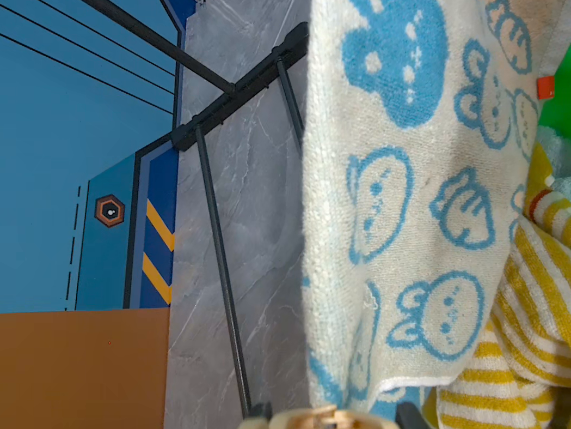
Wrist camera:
Input: Do you think pixel [446, 405] or pixel [505, 50] is closer to the camera? Reply in plain English.
Output: Pixel [446, 405] and pixel [505, 50] differ in depth, and the closer of them is pixel [505, 50].
Input: Do you think pixel [112, 309] or pixel [435, 124] is closer to the camera? Reply in plain English.
Output: Pixel [112, 309] and pixel [435, 124] differ in depth, and the closer of them is pixel [435, 124].
Input: Do you think pixel [38, 97] or pixel [488, 136] is closer to the camera? Reply in plain English.
Output: Pixel [38, 97] and pixel [488, 136] differ in depth, and the closer of them is pixel [488, 136].
Input: distance from camera to pixel [10, 91], in inches? A rough figure will do. Reply in plain English.
Output: Pixel [10, 91] is at a depth of 21 inches.
Input: Estimate the real-world distance between pixel [10, 91] and pixel [112, 309]. In inches, please. A rough figure will do. Reply in plain English.
Output: A straight line from pixel [10, 91] to pixel [112, 309] would be 12 inches long.
Input: Could you tell me how far apart pixel [488, 136] and pixel [435, 124] really are, in inches? A rough figure will do. Reply in plain English.
Output: The straight-line distance between pixel [488, 136] and pixel [435, 124] is 2 inches.
Input: What's the length of the vector from pixel [505, 50] to pixel [446, 405], in inches? A rough figure will do. Reply in plain English.
Output: The segment joining pixel [505, 50] and pixel [446, 405] has a length of 9 inches.
